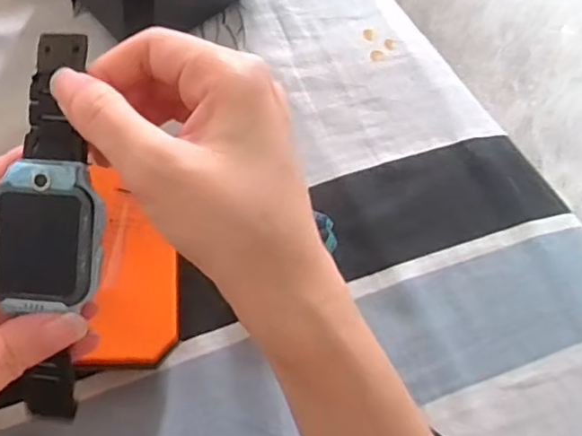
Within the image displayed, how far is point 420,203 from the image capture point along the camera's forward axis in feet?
1.175

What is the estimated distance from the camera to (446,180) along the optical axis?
1.207 feet

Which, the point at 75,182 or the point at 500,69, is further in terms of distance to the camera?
the point at 500,69

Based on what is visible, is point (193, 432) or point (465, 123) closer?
point (193, 432)

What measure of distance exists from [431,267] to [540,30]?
765 mm

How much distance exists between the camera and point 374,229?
34.5 centimetres

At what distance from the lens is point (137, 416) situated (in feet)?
0.943

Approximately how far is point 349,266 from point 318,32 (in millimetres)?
159

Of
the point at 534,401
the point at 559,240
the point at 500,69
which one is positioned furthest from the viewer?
the point at 500,69

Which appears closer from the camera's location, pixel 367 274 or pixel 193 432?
pixel 193 432

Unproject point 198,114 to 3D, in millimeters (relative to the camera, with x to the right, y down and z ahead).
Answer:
(-31, -35, 200)

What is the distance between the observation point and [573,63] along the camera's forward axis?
3.148ft

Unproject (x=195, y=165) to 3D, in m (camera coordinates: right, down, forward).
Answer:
(-0.030, -0.017, 0.187)

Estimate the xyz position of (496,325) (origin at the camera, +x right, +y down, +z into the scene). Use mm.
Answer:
(103, 54, 339)

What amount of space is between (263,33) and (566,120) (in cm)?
68.0

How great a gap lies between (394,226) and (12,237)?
213mm

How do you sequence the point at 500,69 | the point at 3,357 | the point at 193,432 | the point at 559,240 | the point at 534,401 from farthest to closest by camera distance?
the point at 500,69 → the point at 559,240 → the point at 534,401 → the point at 193,432 → the point at 3,357

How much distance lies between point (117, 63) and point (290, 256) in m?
0.095

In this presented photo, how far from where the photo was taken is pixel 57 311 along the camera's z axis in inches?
7.90

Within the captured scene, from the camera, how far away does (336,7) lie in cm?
40.8

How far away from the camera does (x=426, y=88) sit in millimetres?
395

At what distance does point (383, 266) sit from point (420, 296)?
0.024 metres

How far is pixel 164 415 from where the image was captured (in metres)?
0.289
